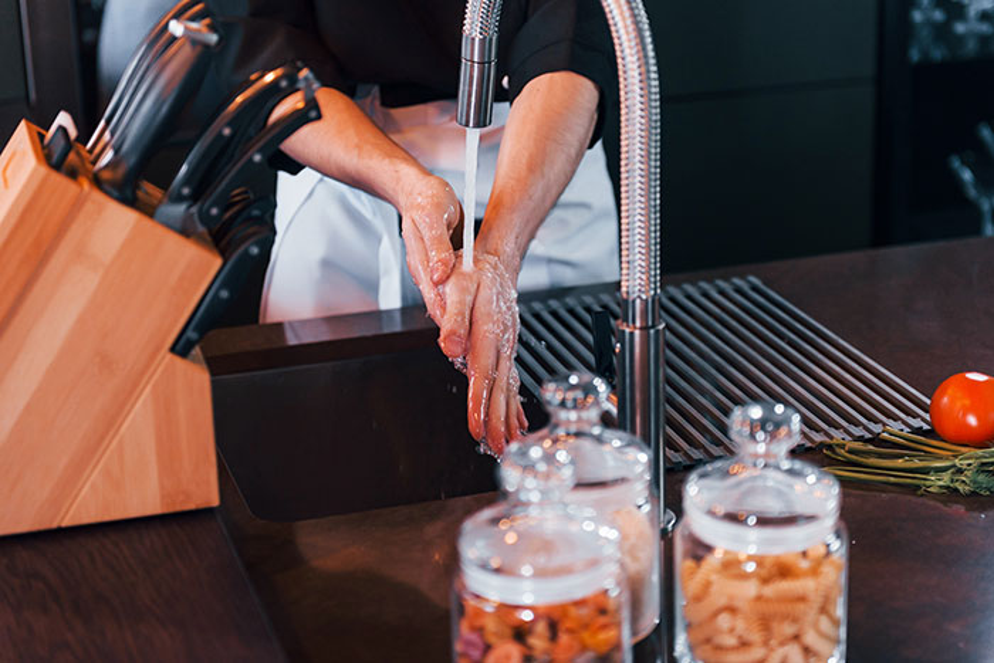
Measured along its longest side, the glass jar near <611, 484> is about 0.16 metres.
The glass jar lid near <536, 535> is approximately 0.09 metres in width.
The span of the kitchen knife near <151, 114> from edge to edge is 0.03 metres.
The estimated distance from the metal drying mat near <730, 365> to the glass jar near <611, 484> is 0.58 metres.
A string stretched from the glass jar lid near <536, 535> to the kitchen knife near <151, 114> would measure 0.41 metres.
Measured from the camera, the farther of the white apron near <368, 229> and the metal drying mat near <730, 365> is the white apron.
